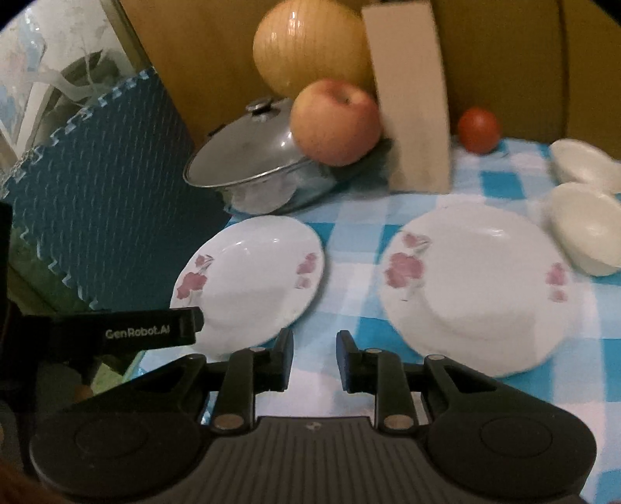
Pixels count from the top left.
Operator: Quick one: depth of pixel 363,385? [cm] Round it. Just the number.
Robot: 10
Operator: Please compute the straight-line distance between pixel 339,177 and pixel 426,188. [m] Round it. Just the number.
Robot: 0.10
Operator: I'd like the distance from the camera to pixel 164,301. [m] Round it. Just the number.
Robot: 0.71
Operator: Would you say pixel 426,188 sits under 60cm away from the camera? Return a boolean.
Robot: true
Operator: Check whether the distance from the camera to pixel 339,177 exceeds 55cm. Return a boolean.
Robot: false
